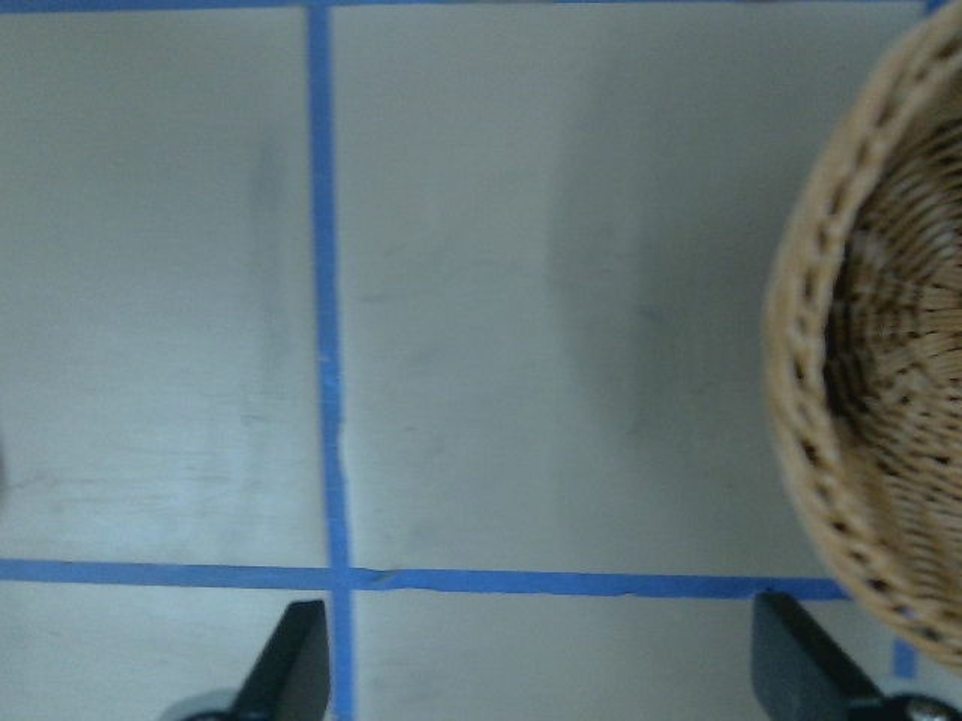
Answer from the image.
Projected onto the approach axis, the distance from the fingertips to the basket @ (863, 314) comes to 11 cm.
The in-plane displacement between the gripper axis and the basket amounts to 13 cm to the right and 7 cm up.
